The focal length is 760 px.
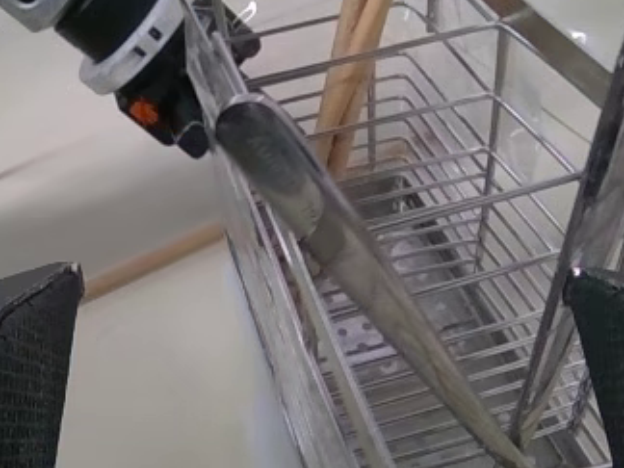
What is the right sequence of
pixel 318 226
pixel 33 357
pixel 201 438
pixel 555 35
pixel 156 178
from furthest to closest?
pixel 156 178
pixel 201 438
pixel 555 35
pixel 318 226
pixel 33 357

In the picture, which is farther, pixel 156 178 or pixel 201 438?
pixel 156 178

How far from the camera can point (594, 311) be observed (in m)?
0.10

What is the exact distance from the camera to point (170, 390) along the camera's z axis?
0.28 metres

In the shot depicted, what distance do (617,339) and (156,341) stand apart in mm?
231

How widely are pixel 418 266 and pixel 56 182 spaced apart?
191 millimetres

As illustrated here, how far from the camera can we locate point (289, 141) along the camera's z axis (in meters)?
0.12

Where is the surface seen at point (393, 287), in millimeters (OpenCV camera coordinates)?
(14, 10, 137)

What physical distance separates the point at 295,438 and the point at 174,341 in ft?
0.22

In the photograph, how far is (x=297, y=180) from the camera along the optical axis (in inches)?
4.86

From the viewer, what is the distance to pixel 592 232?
6.18 inches

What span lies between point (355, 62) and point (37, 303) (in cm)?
18.2

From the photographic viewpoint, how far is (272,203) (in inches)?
4.97

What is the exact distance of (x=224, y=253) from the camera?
1.105ft

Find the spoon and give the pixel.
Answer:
(607, 199)

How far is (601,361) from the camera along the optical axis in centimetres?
9.8

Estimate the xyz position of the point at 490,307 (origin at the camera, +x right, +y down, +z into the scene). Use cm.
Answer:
(6.3, 2.7, 28.6)

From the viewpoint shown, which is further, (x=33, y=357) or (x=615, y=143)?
(x=615, y=143)
